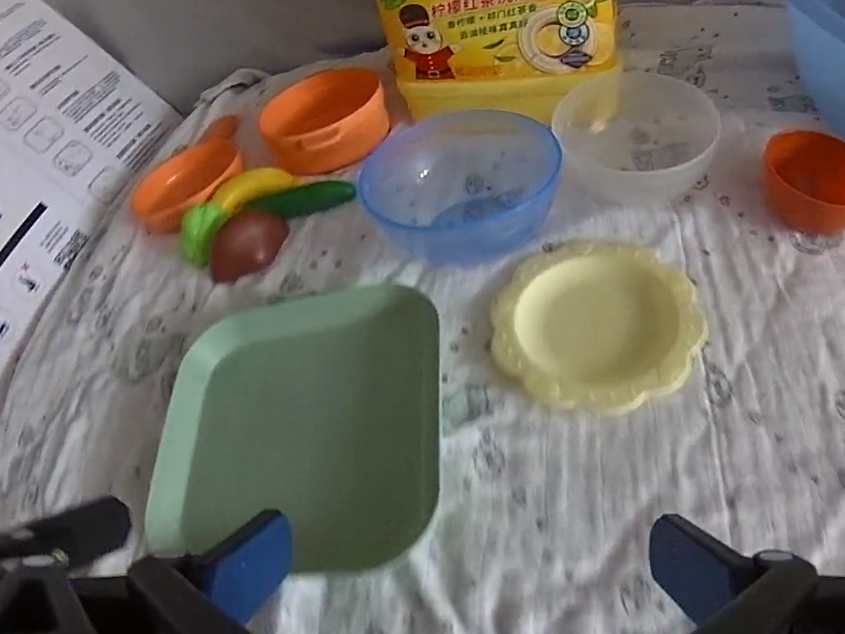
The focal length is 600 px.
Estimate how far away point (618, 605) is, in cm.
20.2
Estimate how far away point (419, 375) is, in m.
0.267
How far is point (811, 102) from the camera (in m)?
0.338
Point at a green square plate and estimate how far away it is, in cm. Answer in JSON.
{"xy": [303, 407], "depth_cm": 27.6}
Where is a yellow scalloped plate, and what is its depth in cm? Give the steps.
Position in the image: (601, 327)
Endpoints: (492, 318), (706, 337)
Apparent span = √((706 - 492)² + (337 - 318)²) = 215 px
Physical span ≈ 9.9 cm
Depth = focal length × physical span / apparent span = 600 × 9.9 / 215 = 27.6 cm
